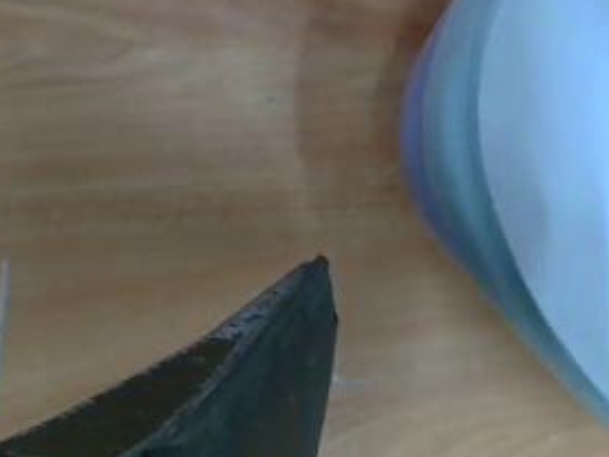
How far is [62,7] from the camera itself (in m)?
0.14

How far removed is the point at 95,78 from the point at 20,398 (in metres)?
0.05

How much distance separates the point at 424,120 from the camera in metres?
0.14

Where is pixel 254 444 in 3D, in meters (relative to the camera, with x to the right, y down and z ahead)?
(-0.005, 0.023, 0.108)

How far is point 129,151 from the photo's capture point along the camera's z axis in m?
0.15

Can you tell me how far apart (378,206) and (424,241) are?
0.037 feet

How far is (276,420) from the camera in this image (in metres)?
0.12

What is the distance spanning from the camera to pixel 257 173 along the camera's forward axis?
157 millimetres

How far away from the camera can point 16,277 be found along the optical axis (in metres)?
0.15

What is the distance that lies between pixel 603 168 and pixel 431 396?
0.05 meters

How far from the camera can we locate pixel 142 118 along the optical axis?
0.15 metres

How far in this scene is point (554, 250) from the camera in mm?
147

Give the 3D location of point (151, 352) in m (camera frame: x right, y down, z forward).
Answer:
(-0.023, 0.019, 0.157)

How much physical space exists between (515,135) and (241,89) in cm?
4.4

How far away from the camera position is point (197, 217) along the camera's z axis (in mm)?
155

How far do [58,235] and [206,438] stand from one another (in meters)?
0.07

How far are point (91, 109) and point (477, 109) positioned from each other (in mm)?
56

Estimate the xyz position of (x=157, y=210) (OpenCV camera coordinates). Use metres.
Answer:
(-0.021, -0.003, 0.153)
